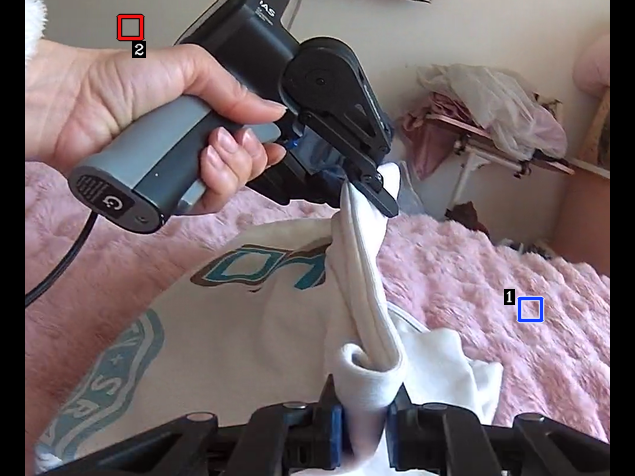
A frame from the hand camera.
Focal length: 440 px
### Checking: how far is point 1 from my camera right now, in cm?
Close to 58.7 cm.

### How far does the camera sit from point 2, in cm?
I'd say 177.6 cm.

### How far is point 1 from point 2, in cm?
Around 202.5 cm, point to point.

